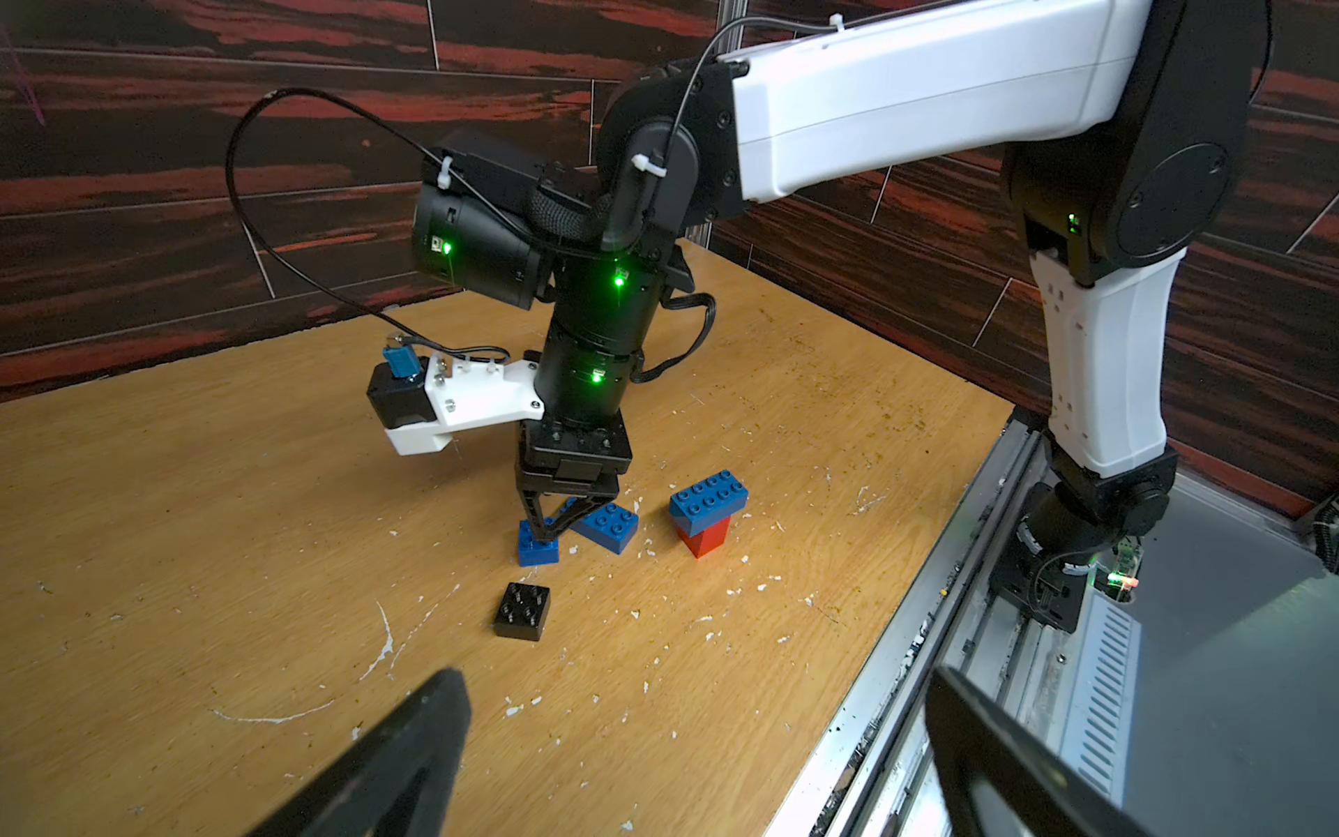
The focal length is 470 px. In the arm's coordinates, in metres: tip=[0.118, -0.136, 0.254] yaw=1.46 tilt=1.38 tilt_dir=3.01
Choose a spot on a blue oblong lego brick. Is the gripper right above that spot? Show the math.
Blue oblong lego brick: pixel (708, 501)
Where the gripper would land: below the picture
Gap right in the picture ≈ 0.046 m
Gap up in the picture ≈ 0.226 m
Picture right, in the arm's axes = (cos(yaw), sin(yaw)) = (cos(1.46), sin(1.46)) = (0.111, 0.994)
Picture up, in the arm's axes = (-sin(yaw), cos(yaw)) = (-0.994, 0.111)
Move = gap right × picture right + gap up × picture up = 0.046 × (0.111, 0.994) + 0.226 × (-0.994, 0.111) = (-0.220, 0.071) m
New position = tip + move = (0.118, -0.136) + (-0.220, 0.071) = (-0.102, -0.065) m
Distance to move = √((-0.220)² + 0.071²) = 0.231 m
Lined up (within 0.02 m)? 0.231 ≥ 0.02, so no
